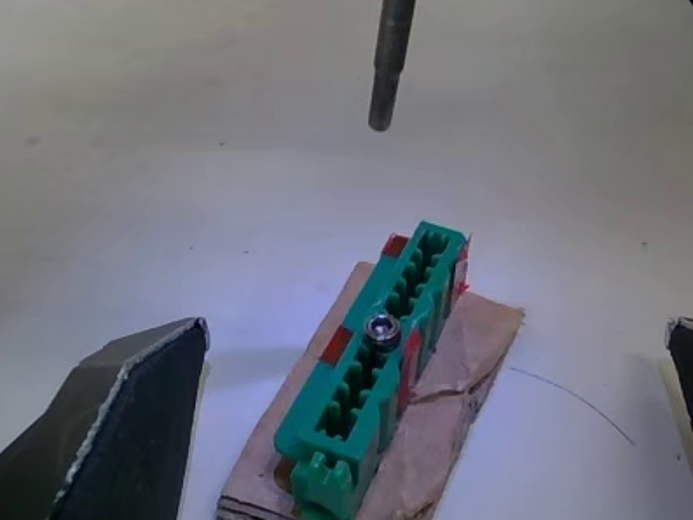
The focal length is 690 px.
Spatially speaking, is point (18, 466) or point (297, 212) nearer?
point (18, 466)

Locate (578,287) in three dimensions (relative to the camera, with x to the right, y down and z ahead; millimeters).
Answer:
(42, 5, 123)

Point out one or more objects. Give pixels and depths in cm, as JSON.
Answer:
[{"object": "small green block", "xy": [367, 374], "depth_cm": 9.4}]

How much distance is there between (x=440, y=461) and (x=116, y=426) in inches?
1.83

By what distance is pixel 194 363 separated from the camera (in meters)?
0.10

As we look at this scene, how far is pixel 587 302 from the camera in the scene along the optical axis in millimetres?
120

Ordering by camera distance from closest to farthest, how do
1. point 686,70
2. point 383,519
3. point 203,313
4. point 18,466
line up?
point 18,466 → point 383,519 → point 203,313 → point 686,70

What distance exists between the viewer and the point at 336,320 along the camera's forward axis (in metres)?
0.12

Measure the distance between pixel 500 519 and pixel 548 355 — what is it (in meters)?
0.03

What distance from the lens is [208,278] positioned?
0.414 feet

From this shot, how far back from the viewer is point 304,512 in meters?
0.09

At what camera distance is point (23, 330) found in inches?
4.60

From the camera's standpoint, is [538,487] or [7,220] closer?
[538,487]

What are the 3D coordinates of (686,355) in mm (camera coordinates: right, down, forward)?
(48, 13, 93)

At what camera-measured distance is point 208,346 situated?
113 millimetres

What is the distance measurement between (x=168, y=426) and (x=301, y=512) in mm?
21

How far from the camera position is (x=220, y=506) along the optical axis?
0.09 meters
